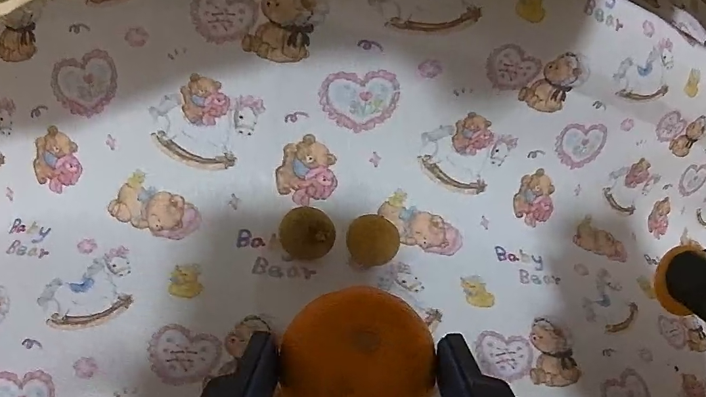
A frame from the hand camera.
After exchanging the positions of the orange at pixel (356, 351) and the small fruit at pixel (306, 229), would the camera see the small fruit at pixel (306, 229) as the more distant of the two?
no

With equal real widths, which would appear narrower in the image: the small fruit at pixel (306, 229) or the orange at pixel (356, 351)?
the small fruit

Which way should the white bear-print table cover at pixel (61, 206) slide to reach the nearer side edge of the photo, right or left?
left

